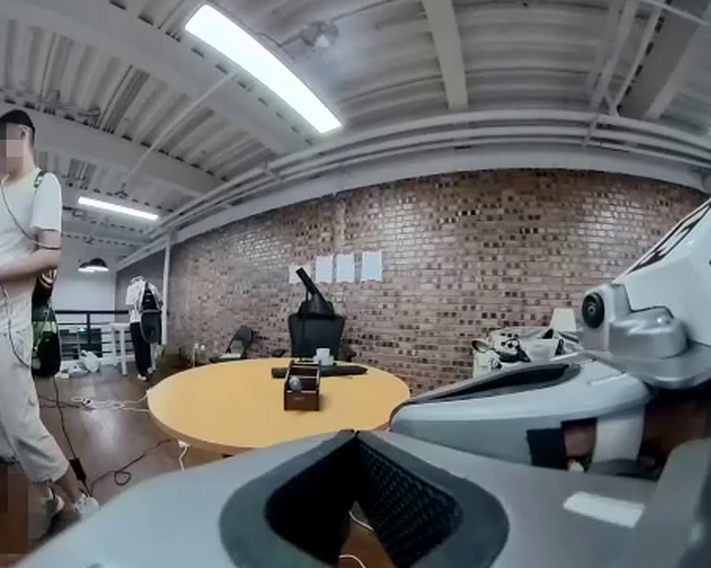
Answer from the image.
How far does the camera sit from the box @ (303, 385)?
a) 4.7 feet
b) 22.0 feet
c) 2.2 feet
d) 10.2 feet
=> c) 2.2 feet
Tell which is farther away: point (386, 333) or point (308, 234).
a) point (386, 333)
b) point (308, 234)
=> b) point (308, 234)
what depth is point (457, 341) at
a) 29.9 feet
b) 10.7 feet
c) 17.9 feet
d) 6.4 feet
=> d) 6.4 feet
